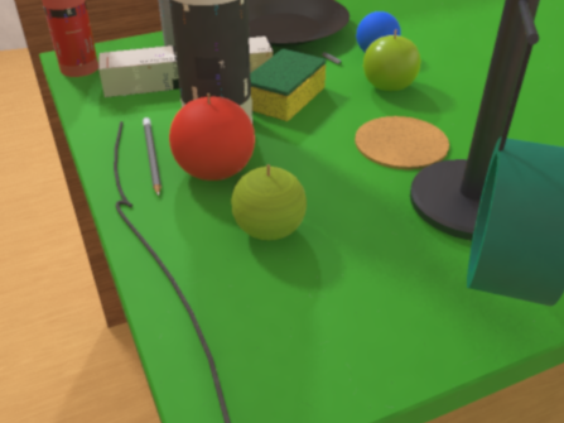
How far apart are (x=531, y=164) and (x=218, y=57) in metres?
0.338

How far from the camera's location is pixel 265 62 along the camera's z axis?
0.713m

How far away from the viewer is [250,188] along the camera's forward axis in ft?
1.620

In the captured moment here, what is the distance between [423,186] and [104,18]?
0.809 metres

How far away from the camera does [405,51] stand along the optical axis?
69.3 cm

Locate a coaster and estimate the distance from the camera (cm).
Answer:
(401, 143), 63.9 cm

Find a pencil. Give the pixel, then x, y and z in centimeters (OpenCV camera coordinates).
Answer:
(152, 155), at (-13.4, -5.7, 61.5)

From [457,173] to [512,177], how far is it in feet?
0.805

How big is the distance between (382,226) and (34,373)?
125.4 centimetres

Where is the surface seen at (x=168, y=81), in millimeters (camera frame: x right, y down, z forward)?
(-138, -158, 731)

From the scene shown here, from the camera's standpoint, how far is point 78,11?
726 mm

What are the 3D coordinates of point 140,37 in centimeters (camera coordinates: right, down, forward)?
(-20.3, -25.0, 86.3)

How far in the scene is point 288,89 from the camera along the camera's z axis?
66.2 cm

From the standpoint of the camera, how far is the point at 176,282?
19.01 inches

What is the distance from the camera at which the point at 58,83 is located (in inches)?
29.69

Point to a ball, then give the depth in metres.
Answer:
(376, 28), 0.767 metres

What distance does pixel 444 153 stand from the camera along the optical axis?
62.4 cm
